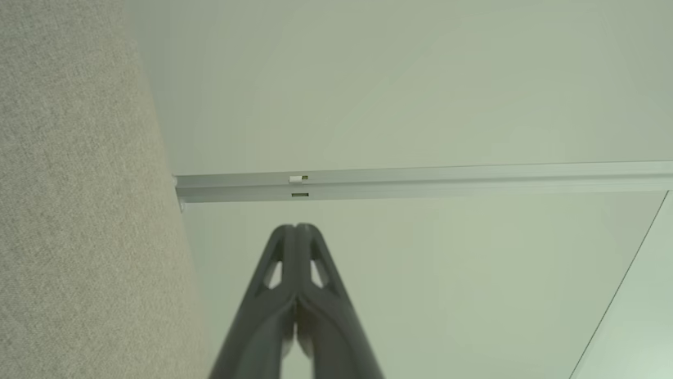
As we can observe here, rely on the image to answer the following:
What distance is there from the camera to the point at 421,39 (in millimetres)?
639

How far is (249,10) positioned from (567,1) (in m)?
0.46

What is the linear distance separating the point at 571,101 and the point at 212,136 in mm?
602

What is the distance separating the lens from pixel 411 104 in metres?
0.69

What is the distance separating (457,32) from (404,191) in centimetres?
27.7

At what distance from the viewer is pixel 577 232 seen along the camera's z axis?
0.83 m

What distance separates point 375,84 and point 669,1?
42.1 centimetres

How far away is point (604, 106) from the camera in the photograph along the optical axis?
2.305 feet

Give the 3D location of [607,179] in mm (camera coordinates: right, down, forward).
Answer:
(486, -17, 772)

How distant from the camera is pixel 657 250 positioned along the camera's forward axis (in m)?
0.84

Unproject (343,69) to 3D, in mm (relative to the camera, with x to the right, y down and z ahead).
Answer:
(9, -194, 658)

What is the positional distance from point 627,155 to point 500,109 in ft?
0.83

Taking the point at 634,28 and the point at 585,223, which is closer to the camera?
the point at 634,28

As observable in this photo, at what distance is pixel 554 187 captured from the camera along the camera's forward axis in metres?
0.78

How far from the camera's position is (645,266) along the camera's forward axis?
33.85 inches

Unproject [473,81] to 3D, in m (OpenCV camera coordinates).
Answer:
(0.215, -0.171, 0.672)

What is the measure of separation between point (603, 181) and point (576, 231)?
4.37 inches

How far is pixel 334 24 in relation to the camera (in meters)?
0.63

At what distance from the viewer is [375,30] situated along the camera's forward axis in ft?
2.07

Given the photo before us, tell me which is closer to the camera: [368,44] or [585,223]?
[368,44]
